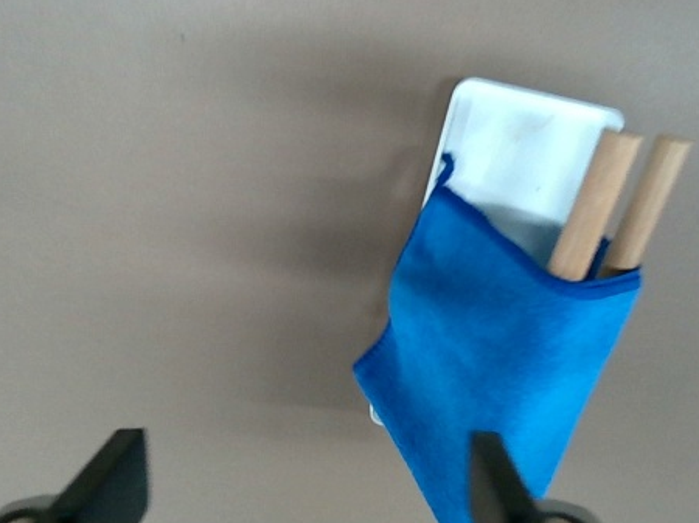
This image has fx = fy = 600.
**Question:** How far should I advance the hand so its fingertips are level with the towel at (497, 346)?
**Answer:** 12.2 cm

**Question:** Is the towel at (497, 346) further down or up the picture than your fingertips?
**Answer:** up

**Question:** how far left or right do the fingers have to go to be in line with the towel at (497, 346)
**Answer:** 8.3 cm right

